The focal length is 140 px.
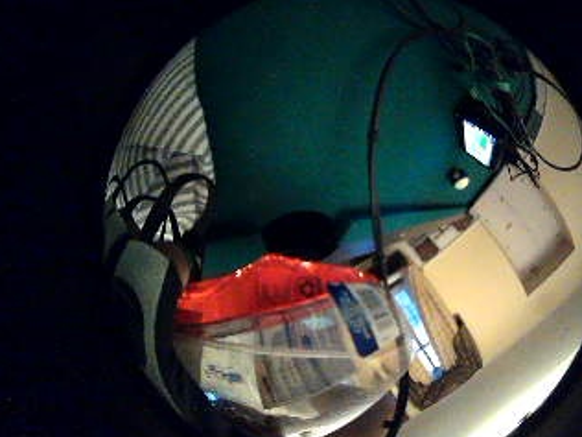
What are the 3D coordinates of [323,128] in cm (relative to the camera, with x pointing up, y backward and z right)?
(9.5, -12.8, 2.9)

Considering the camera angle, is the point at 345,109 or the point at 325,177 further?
the point at 325,177

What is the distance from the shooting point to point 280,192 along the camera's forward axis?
6.82 inches

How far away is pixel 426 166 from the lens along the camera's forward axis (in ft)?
0.558

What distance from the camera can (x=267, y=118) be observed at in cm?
11.5

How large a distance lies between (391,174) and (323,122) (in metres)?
0.138

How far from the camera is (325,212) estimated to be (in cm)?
20.2

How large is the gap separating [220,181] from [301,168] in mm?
92

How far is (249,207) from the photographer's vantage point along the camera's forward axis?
0.177 metres

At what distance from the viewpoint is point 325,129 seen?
5.08 inches

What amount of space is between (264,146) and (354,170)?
11.4 centimetres

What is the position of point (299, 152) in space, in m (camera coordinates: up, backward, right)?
(0.071, -0.143, 0.006)

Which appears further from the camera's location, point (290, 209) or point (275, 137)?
point (290, 209)

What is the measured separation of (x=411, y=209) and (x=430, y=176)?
8.9 cm

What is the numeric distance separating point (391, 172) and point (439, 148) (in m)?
0.130

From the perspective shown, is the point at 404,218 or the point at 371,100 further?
the point at 404,218

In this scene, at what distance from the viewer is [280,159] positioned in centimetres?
14.7

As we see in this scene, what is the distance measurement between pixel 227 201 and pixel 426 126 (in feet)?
0.981

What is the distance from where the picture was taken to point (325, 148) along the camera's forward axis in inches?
5.65

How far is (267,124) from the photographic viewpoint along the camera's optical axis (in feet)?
0.391

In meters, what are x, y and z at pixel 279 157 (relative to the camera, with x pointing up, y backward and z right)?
(0.065, -0.145, -0.015)
